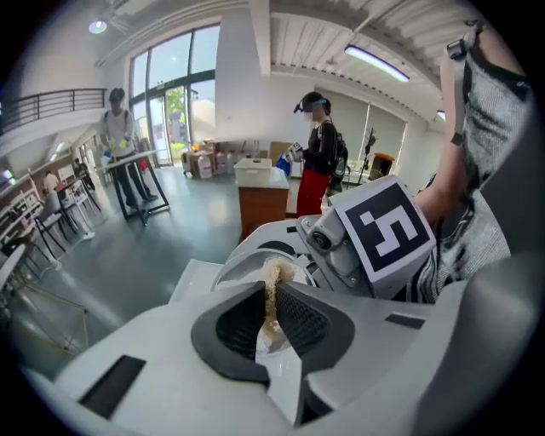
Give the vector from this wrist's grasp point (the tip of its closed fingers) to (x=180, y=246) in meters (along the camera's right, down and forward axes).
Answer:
(-0.821, 0.227, 0.906)

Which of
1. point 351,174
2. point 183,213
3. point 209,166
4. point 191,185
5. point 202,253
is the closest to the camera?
point 202,253

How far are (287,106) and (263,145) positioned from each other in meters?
1.135

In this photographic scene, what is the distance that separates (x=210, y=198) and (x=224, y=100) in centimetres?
268.6

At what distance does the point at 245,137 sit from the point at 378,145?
397.8 cm

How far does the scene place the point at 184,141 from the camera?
3138mm

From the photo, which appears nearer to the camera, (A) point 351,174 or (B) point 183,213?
(B) point 183,213

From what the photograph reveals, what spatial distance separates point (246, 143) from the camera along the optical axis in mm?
2756

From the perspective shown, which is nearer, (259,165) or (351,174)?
(259,165)

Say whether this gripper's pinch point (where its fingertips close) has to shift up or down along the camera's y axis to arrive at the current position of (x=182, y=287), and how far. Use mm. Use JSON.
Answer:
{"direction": "down", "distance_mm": 133}

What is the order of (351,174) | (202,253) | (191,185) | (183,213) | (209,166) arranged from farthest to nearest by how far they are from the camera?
(351,174) > (209,166) > (191,185) > (183,213) > (202,253)

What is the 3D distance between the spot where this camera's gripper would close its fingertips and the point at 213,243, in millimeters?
1140

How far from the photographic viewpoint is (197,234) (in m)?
1.171

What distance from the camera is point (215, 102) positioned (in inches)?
96.65

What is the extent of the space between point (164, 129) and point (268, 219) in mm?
4493

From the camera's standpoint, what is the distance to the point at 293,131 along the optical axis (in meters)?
2.900

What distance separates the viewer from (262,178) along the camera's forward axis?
86.2cm

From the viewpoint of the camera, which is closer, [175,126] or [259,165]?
[259,165]

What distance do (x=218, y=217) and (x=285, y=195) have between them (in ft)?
2.829

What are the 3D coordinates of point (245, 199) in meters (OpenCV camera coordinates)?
(-0.195, -0.130, 1.022)

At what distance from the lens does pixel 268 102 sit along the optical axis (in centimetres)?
250.8

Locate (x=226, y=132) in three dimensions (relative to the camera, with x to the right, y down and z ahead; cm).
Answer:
(-110.5, -215.2, 289.8)

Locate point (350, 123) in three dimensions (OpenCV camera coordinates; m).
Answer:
(2.249, -2.595, 2.794)

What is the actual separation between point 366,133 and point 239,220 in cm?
429.5

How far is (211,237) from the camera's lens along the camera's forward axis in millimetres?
1169

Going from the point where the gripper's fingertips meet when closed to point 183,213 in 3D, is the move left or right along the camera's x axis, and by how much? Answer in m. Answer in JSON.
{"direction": "left", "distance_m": 1.087}

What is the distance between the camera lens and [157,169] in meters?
3.226
